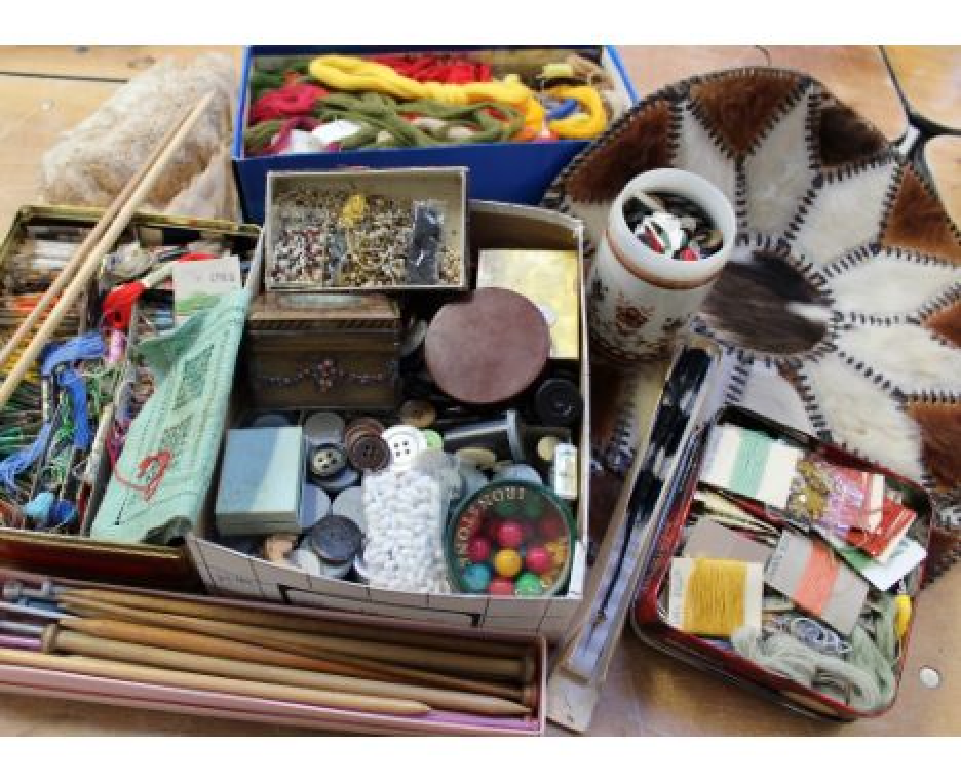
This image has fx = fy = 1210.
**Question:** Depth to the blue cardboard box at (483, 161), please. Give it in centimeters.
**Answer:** 89.7 centimeters, roughly.

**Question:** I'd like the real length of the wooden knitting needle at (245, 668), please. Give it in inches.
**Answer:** I'd say 11.6 inches.

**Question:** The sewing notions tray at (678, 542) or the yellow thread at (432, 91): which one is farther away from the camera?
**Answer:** It's the yellow thread.

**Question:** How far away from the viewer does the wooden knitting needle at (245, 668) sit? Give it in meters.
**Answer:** Approximately 0.725 meters.

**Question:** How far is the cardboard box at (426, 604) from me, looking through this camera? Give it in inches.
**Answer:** Its depth is about 27.8 inches.

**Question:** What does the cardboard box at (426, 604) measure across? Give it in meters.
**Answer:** My estimate is 0.259 meters.

